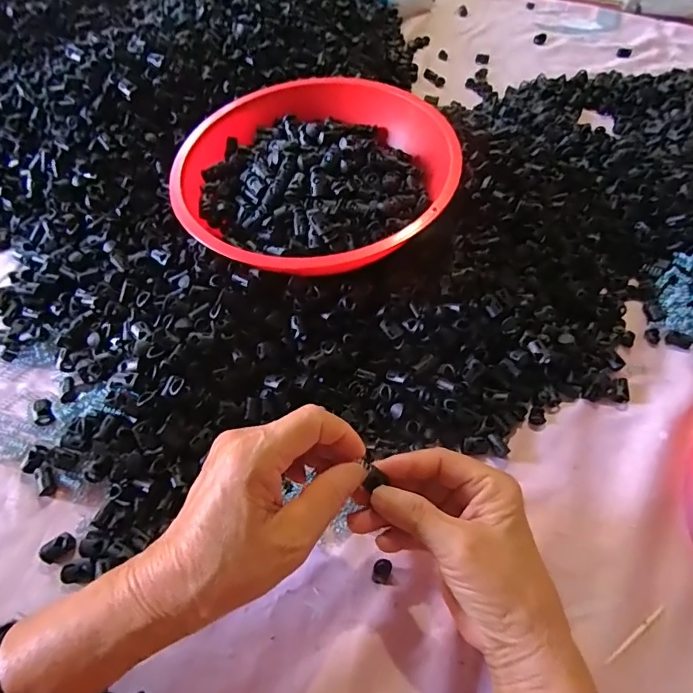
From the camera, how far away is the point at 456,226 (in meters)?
0.439

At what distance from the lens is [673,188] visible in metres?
0.479

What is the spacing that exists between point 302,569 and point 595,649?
193 mm

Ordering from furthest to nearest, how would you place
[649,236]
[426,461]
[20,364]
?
[649,236]
[20,364]
[426,461]

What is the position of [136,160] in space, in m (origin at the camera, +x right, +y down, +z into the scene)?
(-0.212, -0.188, 0.477)

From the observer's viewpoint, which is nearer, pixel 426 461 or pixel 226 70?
pixel 426 461

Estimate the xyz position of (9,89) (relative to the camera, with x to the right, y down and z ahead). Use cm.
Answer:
(-35.6, -27.2, 50.0)

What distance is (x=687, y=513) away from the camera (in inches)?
13.48

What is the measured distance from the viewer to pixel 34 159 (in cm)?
48.5

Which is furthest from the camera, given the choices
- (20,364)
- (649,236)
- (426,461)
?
(649,236)

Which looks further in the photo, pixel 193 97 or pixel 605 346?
pixel 193 97

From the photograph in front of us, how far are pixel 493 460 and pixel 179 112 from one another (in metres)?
0.455

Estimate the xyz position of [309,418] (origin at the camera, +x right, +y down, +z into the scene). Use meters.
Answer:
(-0.020, 0.039, 0.254)

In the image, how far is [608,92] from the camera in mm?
650

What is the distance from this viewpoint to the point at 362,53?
63.7 cm

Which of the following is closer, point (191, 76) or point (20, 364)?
point (20, 364)

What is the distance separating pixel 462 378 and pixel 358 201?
6.84 inches

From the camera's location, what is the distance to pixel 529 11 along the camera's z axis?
82.6 centimetres

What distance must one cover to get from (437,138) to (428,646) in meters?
0.405

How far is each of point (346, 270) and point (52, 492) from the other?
0.898 feet

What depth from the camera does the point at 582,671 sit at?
9.48 inches

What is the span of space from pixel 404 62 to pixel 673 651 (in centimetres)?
73.5

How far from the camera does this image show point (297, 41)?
0.558m
